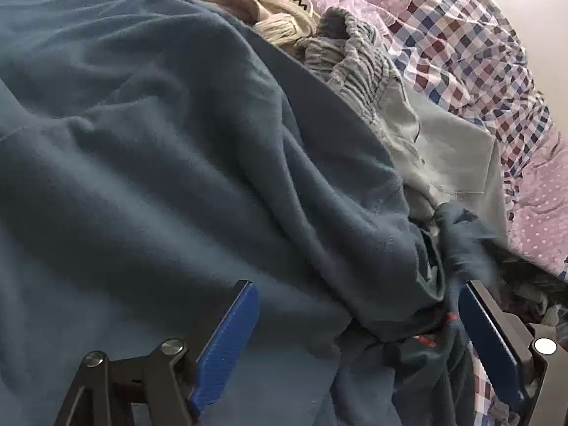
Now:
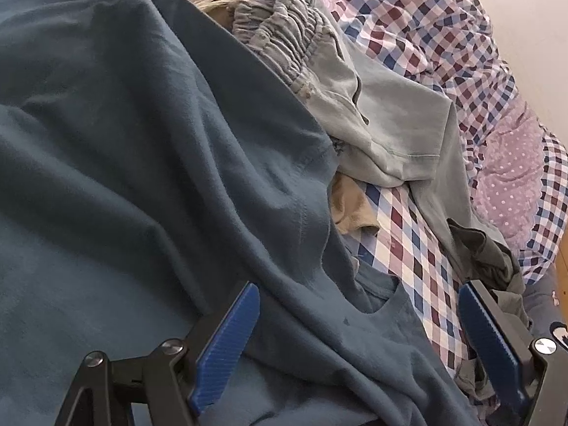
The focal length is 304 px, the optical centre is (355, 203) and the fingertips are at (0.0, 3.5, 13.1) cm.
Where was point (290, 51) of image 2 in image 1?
[362, 96]
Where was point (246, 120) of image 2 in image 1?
[328, 155]
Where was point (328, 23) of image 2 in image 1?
[394, 67]
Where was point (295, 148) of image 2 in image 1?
[375, 182]
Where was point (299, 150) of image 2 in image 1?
[378, 184]
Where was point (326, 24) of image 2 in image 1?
[392, 68]
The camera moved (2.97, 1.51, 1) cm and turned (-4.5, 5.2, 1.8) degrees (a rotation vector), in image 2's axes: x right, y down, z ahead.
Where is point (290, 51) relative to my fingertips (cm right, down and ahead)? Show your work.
Match in image 1: (362, 96)
Lens distortion: too large to triangulate
Depth ≈ 19.1 cm
Right of the camera ≈ -4.5 cm
Down from the camera ≈ -10.6 cm
Offset = (right, down, depth) − fingertips = (-4.5, -10.6, 19.1) − (0.0, 3.5, 13.1) = (-4.5, -14.1, 6.0) cm
Would the fingertips close on that exact spot? no
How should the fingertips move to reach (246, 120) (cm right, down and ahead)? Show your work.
Match in image 1: (328, 155)
Lens distortion: too large to triangulate
Depth ≈ 17.4 cm
Right of the camera ≈ -6.7 cm
Down from the camera ≈ -5.1 cm
Offset = (right, down, depth) − fingertips = (-6.7, -5.1, 17.4) − (0.0, 3.5, 13.1) = (-6.7, -8.6, 4.3) cm
Would the fingertips close on that exact spot? no
